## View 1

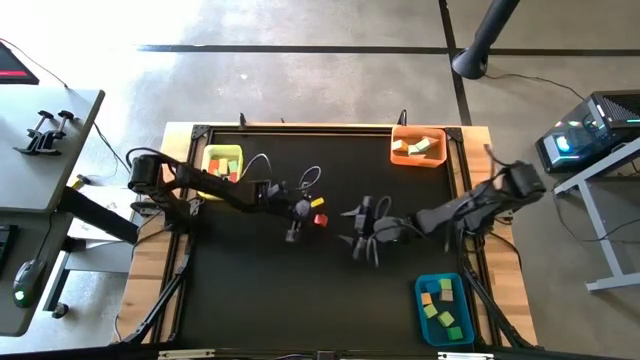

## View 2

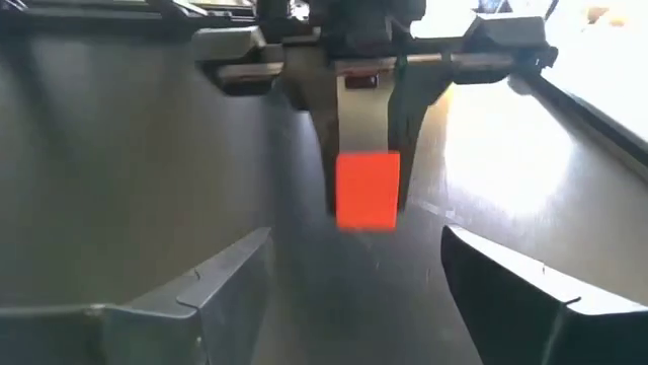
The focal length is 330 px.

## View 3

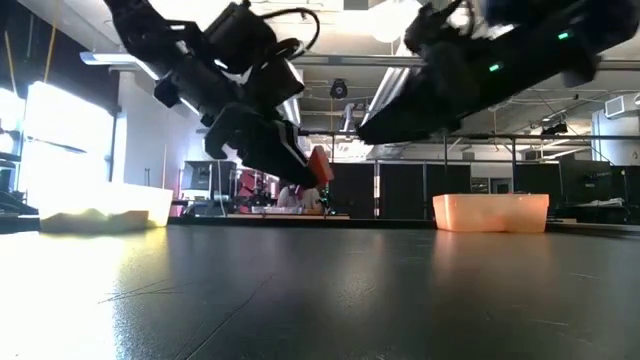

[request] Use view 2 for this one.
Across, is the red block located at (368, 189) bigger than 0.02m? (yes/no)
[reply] yes
